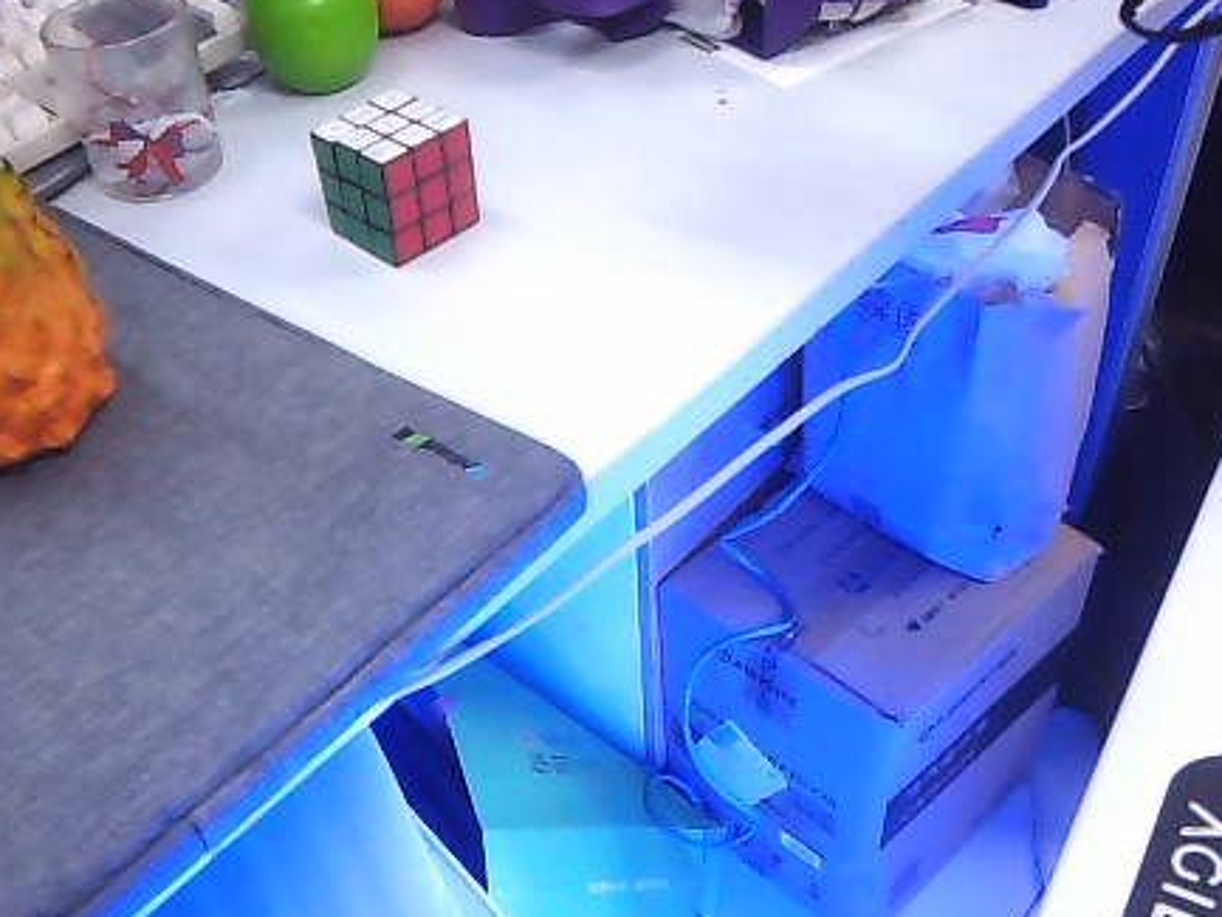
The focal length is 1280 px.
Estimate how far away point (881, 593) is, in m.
1.024
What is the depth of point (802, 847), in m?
1.137
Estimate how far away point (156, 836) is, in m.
0.382
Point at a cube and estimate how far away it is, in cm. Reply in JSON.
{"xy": [393, 165], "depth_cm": 61.4}
